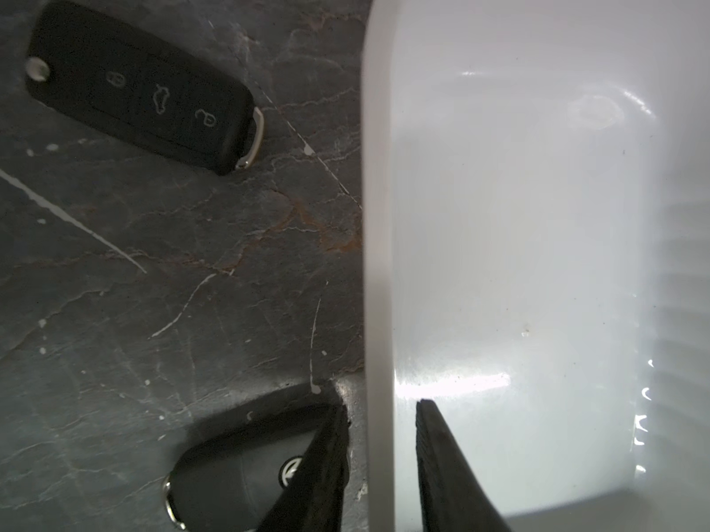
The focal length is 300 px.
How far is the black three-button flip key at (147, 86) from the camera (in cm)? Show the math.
Real span: about 3.3 cm
Endpoints: (124, 140), (166, 42)
Span in pixels = sqrt((166 - 124)^2 + (140 - 42)^2) = 107 px
Depth = focal length * real span / span in pixels = 300 * 3.3 / 107 = 9.3 cm
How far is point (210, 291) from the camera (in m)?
0.12
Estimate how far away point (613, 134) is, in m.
0.14
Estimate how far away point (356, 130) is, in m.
0.12
